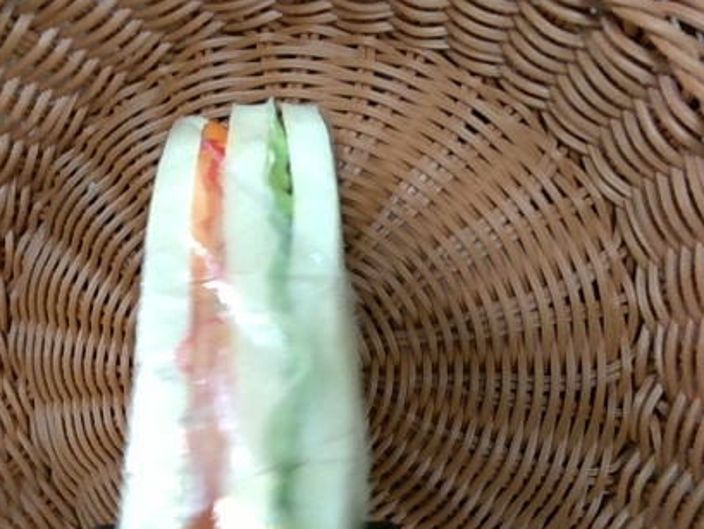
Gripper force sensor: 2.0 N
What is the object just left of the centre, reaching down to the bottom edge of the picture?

It is a sandwich in clear wrapping.

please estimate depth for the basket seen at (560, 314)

213 mm

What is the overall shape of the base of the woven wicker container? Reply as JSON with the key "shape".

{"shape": "round"}

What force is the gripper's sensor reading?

The gripper force sensor reads 2.0 N.

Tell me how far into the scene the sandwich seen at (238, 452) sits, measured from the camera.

144 mm

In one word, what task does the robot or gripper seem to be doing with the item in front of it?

Placing

